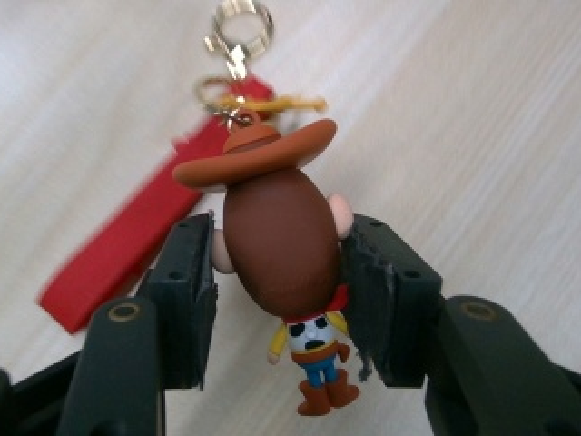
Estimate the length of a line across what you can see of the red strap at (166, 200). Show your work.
True size ≈ 8.1 cm
Edge pixels: (58, 320), (228, 133)
Size in pixels = √((228 − 58)² + (320 − 133)²) = 253 px
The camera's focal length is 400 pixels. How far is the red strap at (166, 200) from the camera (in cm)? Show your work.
Distance from the camera = focal length × true size / size in pixels = 400 × 8.1 / 253 = 12.8 cm
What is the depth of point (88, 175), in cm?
14.2
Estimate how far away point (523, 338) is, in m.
0.060
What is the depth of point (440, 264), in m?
0.128
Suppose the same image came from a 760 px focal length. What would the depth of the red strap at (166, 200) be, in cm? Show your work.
Distance from the camera = focal length × true size / size in pixels = 760 × 8.1 / 253 = 24.3 cm
